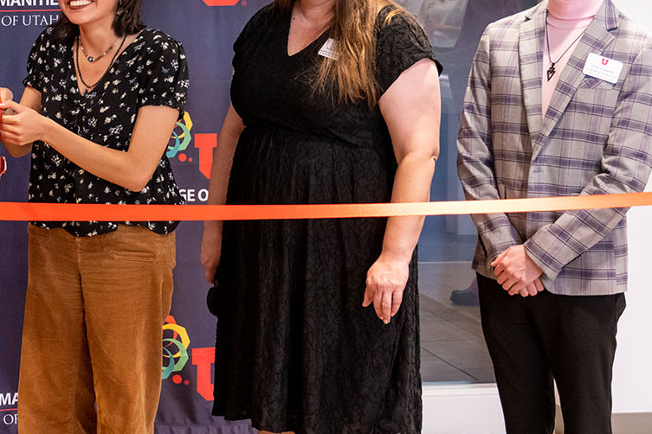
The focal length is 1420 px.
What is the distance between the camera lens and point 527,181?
10.6 feet

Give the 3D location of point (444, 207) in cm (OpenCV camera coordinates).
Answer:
(26, -2, 314)

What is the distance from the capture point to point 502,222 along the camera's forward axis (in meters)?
3.23

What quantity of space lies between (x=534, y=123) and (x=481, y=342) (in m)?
1.95

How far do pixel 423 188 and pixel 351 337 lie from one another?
1.22 feet

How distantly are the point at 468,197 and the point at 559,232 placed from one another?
246mm

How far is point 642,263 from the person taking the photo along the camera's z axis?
4.90 metres

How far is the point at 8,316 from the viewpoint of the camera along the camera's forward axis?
14.4 ft

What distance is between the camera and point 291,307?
322 cm

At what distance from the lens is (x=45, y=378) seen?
3.22 meters

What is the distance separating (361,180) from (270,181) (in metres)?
0.20

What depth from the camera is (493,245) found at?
127 inches

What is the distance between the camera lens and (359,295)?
320 centimetres

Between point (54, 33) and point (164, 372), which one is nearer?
point (54, 33)

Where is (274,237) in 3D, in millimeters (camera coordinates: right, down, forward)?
(-118, 46, 3206)

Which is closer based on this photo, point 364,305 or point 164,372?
point 364,305

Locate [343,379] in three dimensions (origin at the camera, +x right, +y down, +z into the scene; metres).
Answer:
(0.04, 0.37, 3.24)

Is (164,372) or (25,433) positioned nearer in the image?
(25,433)

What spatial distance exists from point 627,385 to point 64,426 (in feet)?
7.81

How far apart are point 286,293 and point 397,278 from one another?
259 mm

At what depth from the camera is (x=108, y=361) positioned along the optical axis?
3.14 metres
